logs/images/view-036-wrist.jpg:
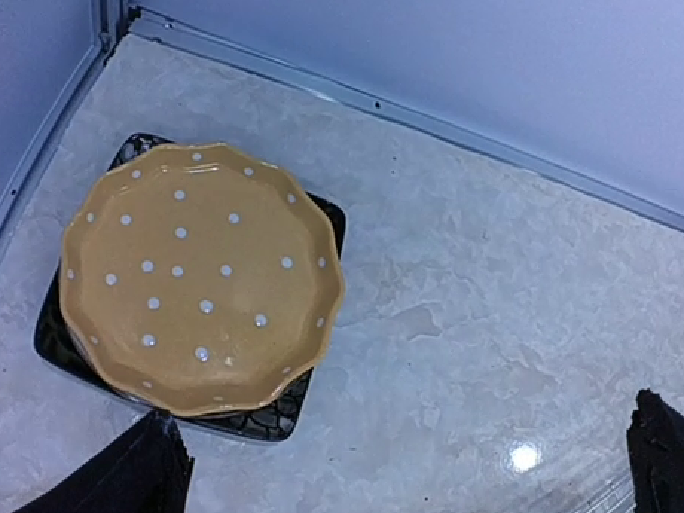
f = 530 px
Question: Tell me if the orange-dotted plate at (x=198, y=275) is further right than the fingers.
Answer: No.

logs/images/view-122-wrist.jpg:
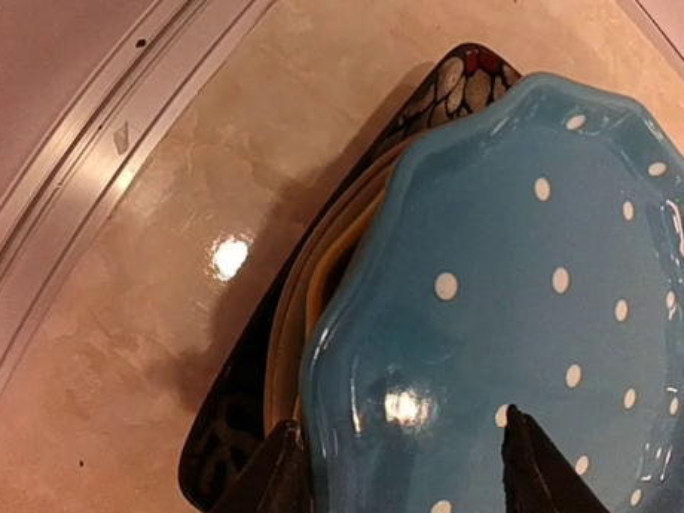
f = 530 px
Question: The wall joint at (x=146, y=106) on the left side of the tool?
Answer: Yes.

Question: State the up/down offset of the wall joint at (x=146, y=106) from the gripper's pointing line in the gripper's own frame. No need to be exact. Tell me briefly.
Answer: About 3cm up.

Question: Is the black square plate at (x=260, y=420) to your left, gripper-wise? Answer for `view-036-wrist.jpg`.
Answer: Yes.

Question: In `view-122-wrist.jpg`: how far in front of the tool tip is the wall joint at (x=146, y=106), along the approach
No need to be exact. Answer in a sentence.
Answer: That'd be 13cm.

